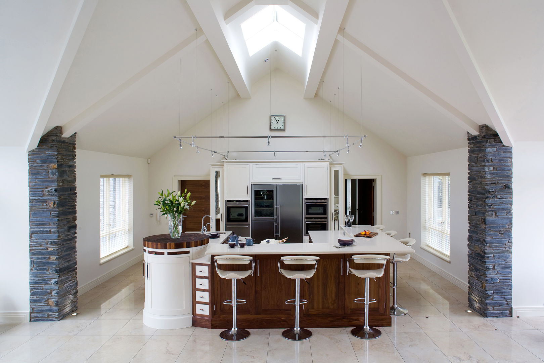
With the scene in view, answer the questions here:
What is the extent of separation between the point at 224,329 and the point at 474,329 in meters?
3.09

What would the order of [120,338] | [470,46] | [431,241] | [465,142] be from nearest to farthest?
[470,46], [120,338], [465,142], [431,241]

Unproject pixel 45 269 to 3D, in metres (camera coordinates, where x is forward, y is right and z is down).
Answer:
(4.39, -3.00, 1.16)

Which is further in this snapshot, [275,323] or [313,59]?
[313,59]

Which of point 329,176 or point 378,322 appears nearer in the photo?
point 378,322

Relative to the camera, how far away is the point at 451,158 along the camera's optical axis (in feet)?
19.5

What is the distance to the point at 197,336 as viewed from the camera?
13.0 ft

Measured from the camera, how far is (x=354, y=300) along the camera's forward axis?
4195 millimetres

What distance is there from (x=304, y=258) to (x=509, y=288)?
118 inches

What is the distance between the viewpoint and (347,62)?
208 inches

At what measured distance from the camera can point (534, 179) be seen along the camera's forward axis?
4508mm

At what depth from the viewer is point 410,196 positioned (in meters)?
7.83

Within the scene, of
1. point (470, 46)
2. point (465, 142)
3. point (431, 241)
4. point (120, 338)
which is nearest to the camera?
point (470, 46)

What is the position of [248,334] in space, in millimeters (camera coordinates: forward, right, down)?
(3994, -285, 1837)

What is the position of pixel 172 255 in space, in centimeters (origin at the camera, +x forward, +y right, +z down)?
(419, -125, 93)

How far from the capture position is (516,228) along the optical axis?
4512mm

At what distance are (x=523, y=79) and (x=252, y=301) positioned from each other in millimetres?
3960

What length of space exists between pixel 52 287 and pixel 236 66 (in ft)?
14.0

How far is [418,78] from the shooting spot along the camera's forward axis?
433 cm

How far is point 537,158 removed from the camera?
448 cm

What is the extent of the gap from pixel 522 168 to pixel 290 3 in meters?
3.81

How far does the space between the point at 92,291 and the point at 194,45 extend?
433cm

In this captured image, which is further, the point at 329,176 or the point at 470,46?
the point at 329,176
